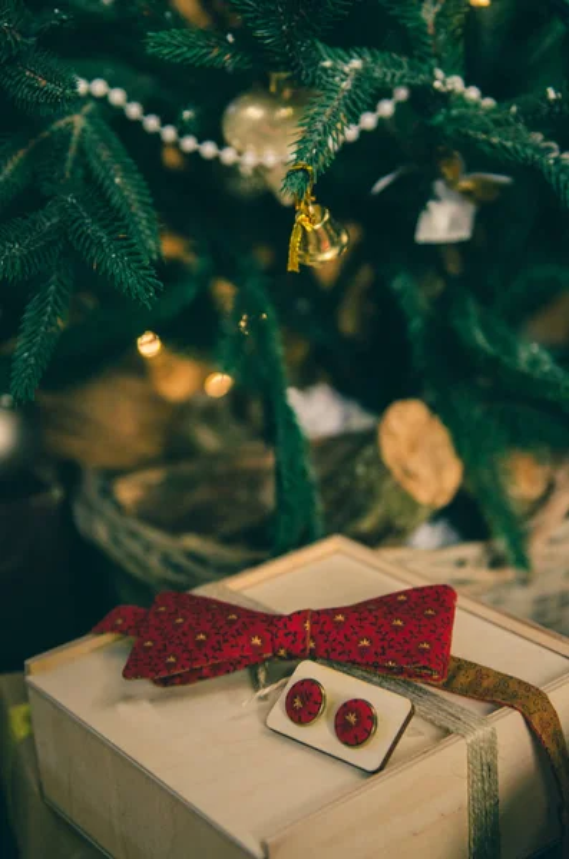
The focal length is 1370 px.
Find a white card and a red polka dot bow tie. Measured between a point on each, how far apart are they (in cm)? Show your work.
White card: at (334, 700), depth ≈ 45.7 cm
Red polka dot bow tie: at (285, 636), depth ≈ 47.3 cm
Offset in the image plane ≈ 2.5 cm
Depth offset = 47.3 - 45.7 = 1.6 cm
Distance = √(offset in the image plane² + depth offset²) = √(2.5² + 1.6²) = 3.0 cm
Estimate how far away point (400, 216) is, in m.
0.604
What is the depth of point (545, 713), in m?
0.453
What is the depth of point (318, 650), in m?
0.471
